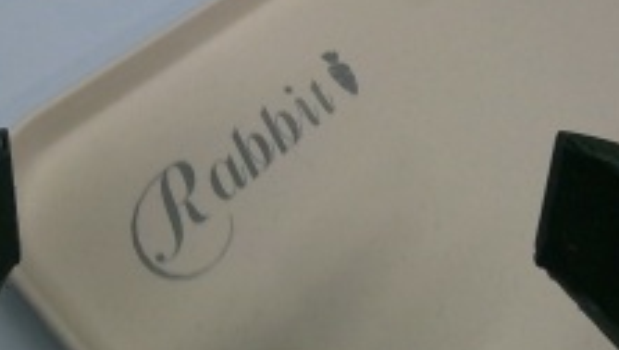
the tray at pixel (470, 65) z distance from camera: 9.2 inches
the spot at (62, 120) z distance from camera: 7.1 inches
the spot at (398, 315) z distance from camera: 7.0 inches
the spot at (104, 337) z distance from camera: 6.1 inches
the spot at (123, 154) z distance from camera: 7.3 inches
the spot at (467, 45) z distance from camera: 9.4 inches
